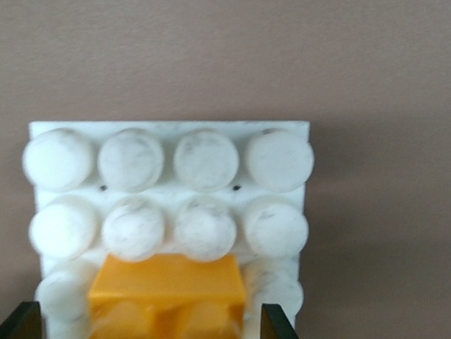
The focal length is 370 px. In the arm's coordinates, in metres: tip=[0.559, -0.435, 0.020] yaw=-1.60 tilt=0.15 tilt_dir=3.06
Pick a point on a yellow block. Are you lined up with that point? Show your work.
Yellow block: pixel (171, 308)
Where the gripper would land: (152, 311)
Gap right in the image ≈ 0.009 m
Gap up in the image ≈ 0.013 m
Image right, in the arm's axes = (cos(yaw), sin(yaw)) = (cos(-1.60), sin(-1.60)) = (-0.029, -1.000)
Image up, in the arm's axes = (-sin(yaw), cos(yaw)) = (1.000, -0.029)
Move = gap right × image right + gap up × image up = 0.009 × (-0.029, -1.000) + 0.013 × (1.000, -0.029) = (0.013, -0.009) m
Target = tip + move = (0.559, -0.435) + (0.013, -0.009) = (0.572, -0.444) m
Distance to move = √(0.013² + (-0.009)²) = 0.016 m
Lined up (within 0.02 m)? 0.016 < 0.02, so yes
